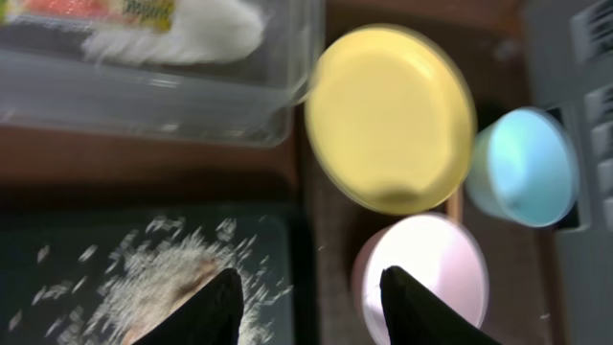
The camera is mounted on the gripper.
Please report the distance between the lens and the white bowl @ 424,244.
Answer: 28.3 centimeters
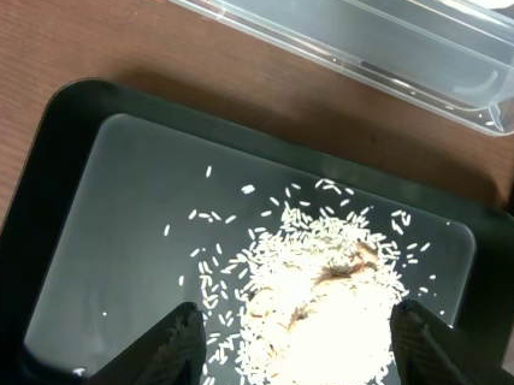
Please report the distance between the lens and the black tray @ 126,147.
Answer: 24.0 centimeters
